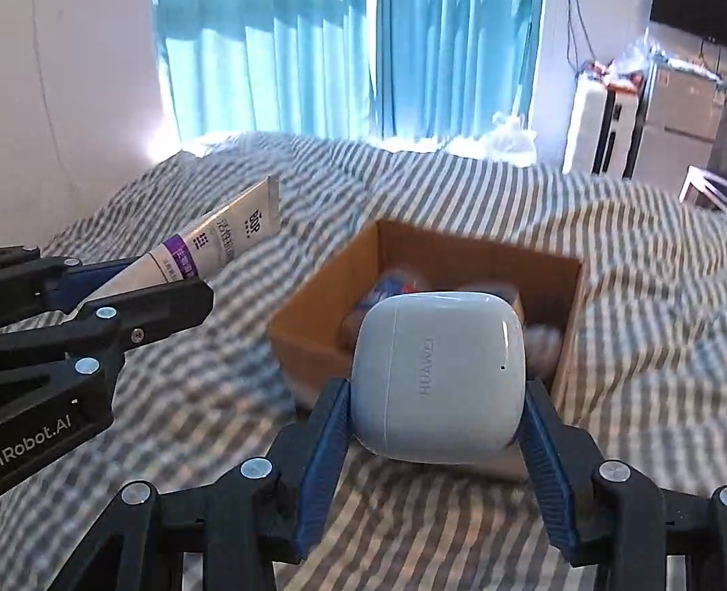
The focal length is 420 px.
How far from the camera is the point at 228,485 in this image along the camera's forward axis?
76 millimetres

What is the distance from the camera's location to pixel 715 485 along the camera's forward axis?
19.4cm

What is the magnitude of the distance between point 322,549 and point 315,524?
0.237m

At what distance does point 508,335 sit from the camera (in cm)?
10.6

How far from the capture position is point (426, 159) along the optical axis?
0.738 m

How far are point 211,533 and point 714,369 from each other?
0.442 meters

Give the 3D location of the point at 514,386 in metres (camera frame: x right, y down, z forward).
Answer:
(0.038, 0.024, 0.101)

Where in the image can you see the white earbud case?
[437,382]

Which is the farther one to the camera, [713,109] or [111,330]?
[713,109]

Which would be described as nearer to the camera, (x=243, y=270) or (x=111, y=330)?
(x=111, y=330)

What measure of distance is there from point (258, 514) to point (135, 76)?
3.430 ft

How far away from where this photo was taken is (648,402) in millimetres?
309

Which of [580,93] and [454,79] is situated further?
[454,79]

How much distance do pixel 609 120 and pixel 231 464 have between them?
77.64 inches

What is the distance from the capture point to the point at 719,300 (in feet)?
1.361

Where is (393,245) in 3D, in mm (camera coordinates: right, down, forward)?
(31, -53, 450)

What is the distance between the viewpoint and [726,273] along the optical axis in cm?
46.5

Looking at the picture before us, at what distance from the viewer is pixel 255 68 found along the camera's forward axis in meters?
1.304
